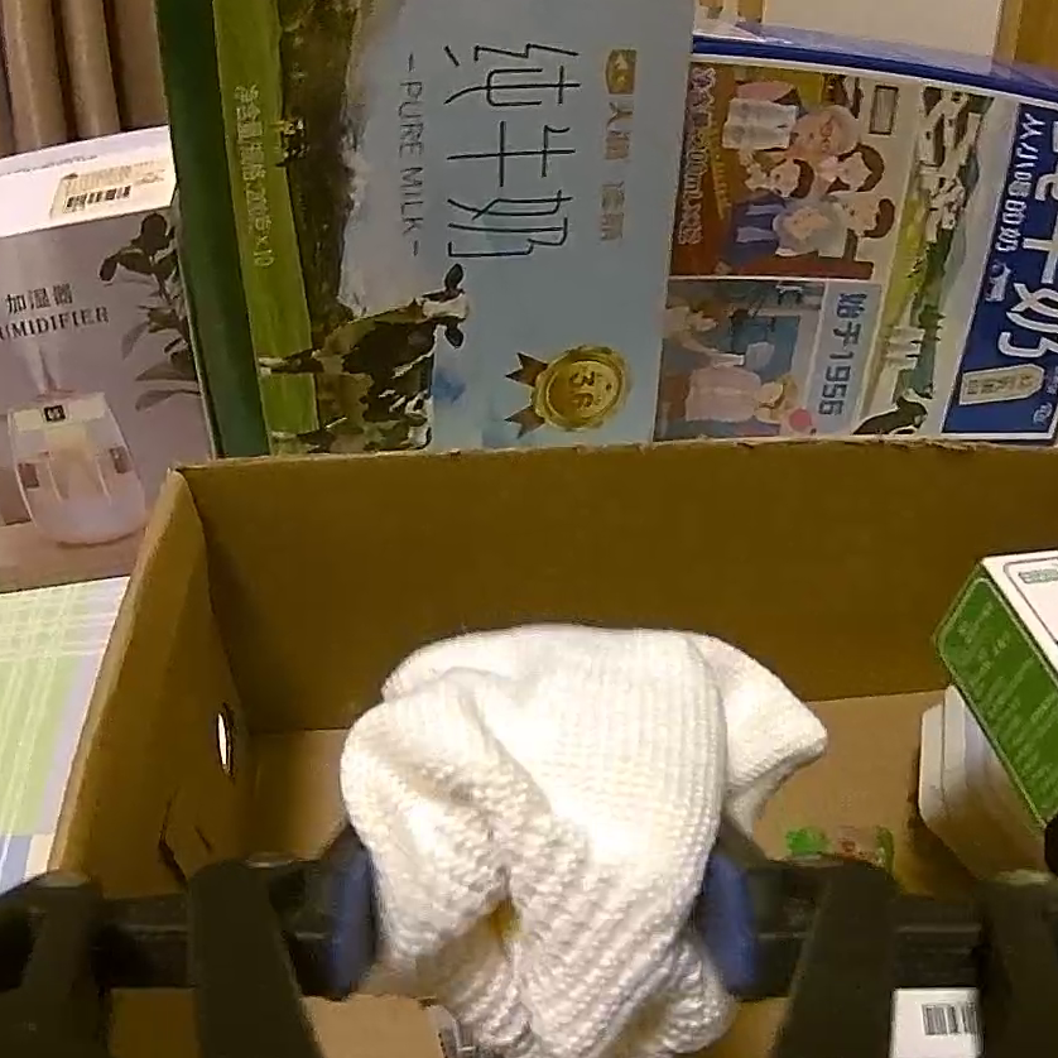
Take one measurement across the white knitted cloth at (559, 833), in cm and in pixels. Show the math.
Actual span ≈ 5.2 cm
Endpoints: (343, 758), (698, 881)
Span in pixels = √((698 - 343)² + (881 - 758)²) = 376 px
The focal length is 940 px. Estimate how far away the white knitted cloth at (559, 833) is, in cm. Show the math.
Distance = focal length × actual span / span in pixels = 940 × 5.2 / 376 = 13.0 cm
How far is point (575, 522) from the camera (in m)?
0.29
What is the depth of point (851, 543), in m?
0.31
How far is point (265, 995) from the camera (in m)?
0.07
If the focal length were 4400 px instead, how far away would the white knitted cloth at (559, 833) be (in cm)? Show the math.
Distance = focal length × actual span / span in pixels = 4400 × 5.2 / 376 = 60.9 cm
